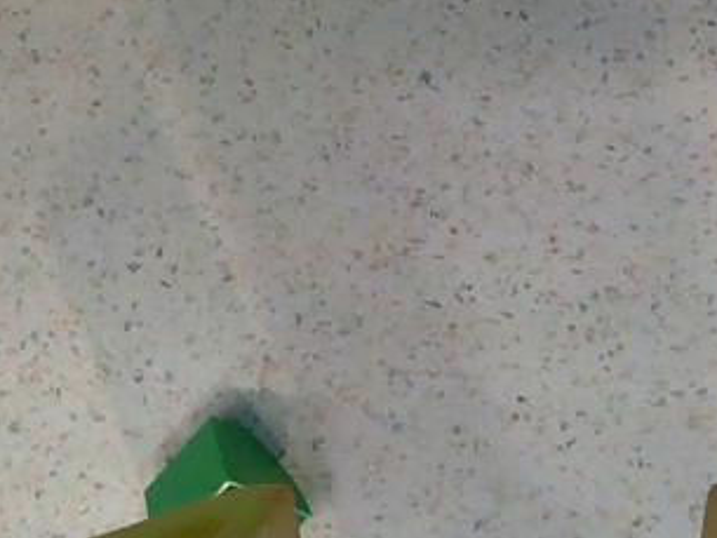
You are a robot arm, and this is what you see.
Length of the straight line joining the spot at 316,445 and the green lego at pixel 212,468 in mm? -> 34
Is the green lego at pixel 212,468 less than 200 millimetres out from the lens? -> no
What depth does the camera see the spot at 633,24 at in mm? -> 259
distance camera the spot at 226,353
Answer in mm. -> 296
i need the depth for the spot at 452,261
Answer in mm. -> 276
Checking: how far is the spot at 316,445 from my camera right now in mm? -> 288
